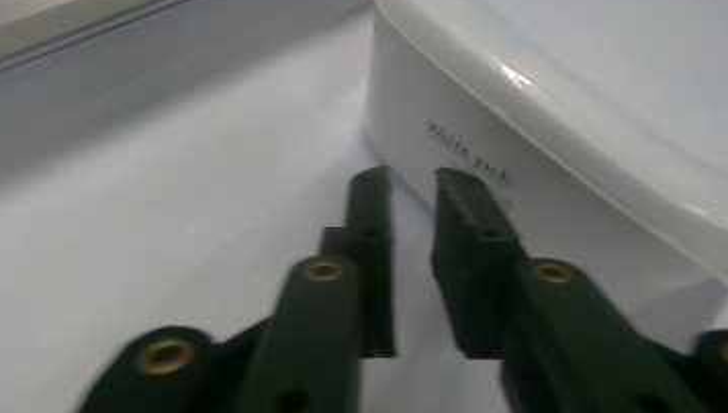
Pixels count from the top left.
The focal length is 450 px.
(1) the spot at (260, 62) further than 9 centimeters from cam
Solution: Yes
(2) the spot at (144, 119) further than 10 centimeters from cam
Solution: Yes
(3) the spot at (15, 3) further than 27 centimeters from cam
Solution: No
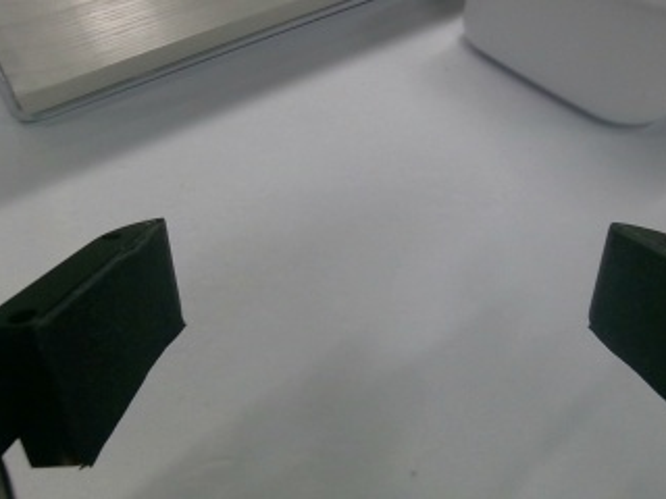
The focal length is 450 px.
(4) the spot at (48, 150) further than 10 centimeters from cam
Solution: Yes
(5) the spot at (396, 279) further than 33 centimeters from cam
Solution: No
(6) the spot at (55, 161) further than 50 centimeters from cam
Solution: No
